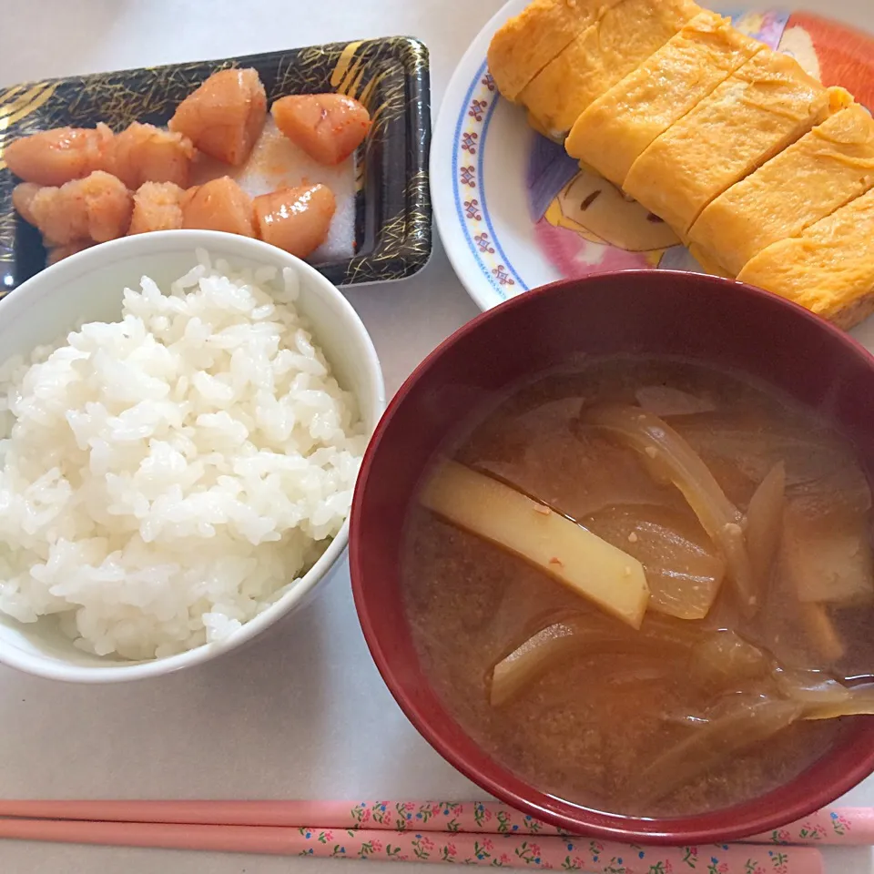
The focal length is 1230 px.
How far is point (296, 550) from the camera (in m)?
0.300
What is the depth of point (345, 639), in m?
0.311
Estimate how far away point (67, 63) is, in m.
0.424
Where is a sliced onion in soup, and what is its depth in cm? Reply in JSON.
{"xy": [587, 643], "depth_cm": 26.3}
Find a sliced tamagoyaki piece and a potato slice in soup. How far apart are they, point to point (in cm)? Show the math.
Sliced tamagoyaki piece: at (728, 137), depth: about 33.8 cm
Potato slice in soup: at (540, 538), depth: about 27.0 cm
Gap in the image plane: about 12.0 cm
Depth gap = 33.8 - 27.0 = 6.8 cm
Distance = sqrt(gap in the image plane^2 + depth gap^2) = sqrt(12.0^2 + 6.8^2) = 13.8 cm
